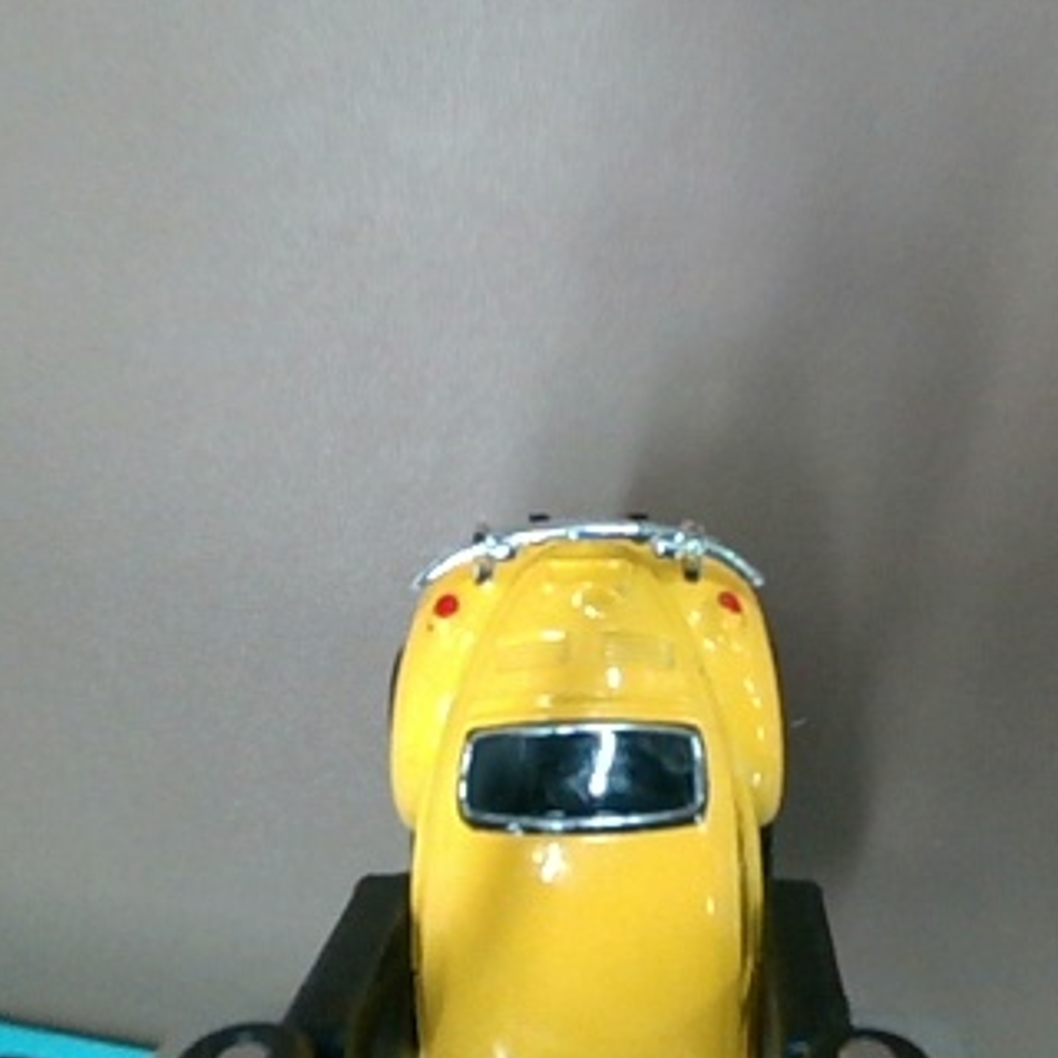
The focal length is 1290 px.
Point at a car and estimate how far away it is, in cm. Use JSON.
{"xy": [586, 702], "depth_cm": 14.1}
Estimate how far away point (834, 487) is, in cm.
25.6
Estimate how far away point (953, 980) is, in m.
0.271
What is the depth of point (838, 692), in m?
0.262
